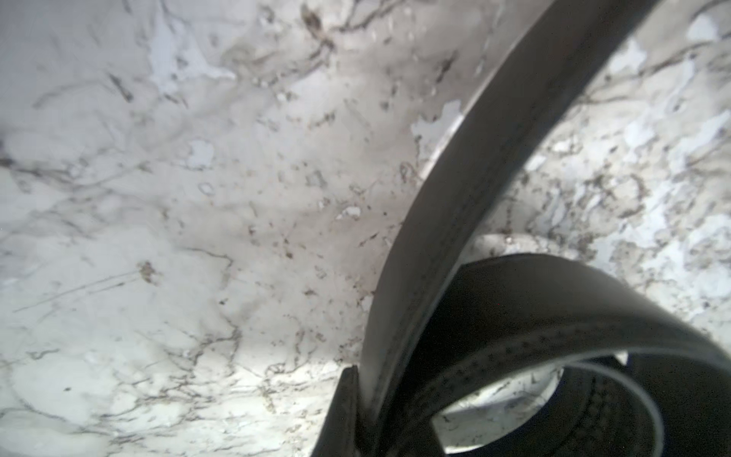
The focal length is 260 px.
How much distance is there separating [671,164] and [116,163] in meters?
0.171

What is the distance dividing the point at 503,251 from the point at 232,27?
0.102 m

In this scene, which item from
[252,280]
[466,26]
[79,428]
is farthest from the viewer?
[79,428]

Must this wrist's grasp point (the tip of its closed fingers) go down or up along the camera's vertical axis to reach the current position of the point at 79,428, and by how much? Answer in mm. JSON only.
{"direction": "down", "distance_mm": 30}

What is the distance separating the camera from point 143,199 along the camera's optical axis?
0.078 m

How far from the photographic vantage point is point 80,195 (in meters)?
0.076

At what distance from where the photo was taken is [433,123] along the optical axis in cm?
7.4

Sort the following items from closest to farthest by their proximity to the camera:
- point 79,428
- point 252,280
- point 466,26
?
1. point 466,26
2. point 252,280
3. point 79,428

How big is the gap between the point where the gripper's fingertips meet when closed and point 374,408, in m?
0.035

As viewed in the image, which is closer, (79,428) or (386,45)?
(386,45)

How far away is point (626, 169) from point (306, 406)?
5.82 inches

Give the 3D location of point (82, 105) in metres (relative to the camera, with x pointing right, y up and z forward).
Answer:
(-0.076, 0.032, 0.068)

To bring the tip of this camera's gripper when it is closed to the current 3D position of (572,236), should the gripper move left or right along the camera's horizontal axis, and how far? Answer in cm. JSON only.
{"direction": "right", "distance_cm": 7.2}

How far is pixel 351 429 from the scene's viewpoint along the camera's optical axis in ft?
0.214

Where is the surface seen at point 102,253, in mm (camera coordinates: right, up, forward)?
(-87, -6, 83)

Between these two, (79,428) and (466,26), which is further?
(79,428)

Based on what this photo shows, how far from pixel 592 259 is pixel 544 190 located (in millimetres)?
35

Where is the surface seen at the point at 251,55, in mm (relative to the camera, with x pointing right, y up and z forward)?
(-30, 43, 66)

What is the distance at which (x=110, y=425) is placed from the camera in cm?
11.3

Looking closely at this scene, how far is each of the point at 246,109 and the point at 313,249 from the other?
1.71 inches

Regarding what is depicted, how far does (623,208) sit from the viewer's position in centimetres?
8.7

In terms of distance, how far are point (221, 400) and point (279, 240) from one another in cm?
7.8

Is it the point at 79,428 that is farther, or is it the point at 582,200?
the point at 79,428

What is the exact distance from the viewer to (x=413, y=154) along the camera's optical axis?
7.7 cm

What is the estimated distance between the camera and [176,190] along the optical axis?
0.077 meters

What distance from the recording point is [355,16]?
6.4 centimetres

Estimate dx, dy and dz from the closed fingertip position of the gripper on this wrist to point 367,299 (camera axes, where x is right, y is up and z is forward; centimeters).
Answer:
(-0.1, 2.7, 0.0)
